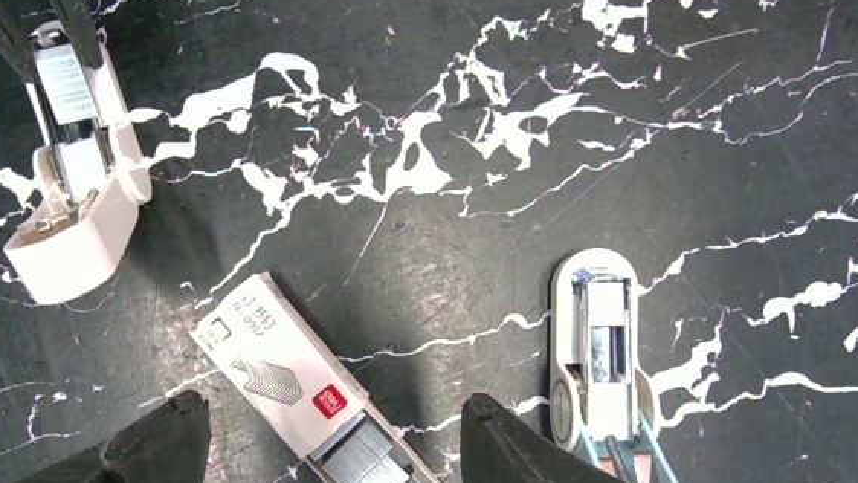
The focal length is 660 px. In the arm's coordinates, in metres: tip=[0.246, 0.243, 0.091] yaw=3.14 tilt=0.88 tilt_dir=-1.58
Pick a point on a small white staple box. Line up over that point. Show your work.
Small white staple box: at (266, 350)
Where the gripper would land: (336, 386)
Error right in the image ≈ -0.022 m
Error up in the image ≈ 0.011 m
Image right, in the arm's axes = (cos(yaw), sin(yaw)) = (cos(3.14), sin(3.14)) = (-1.000, 0.002)
Image up, in the arm's axes = (-sin(yaw), cos(yaw)) = (-0.002, -1.000)
Move = error right · image right + error up · image up = -0.022 · (-1.000, 0.002) + 0.011 · (-0.002, -1.000) = (0.022, -0.011) m
Target = tip + move = (0.246, 0.243) + (0.022, -0.011) = (0.268, 0.232) m
Length of the move = √(0.022² + (-0.011)²) = 0.025 m
Lined up before moving (within 0.02 m)? 0.025 ≥ 0.02, so no
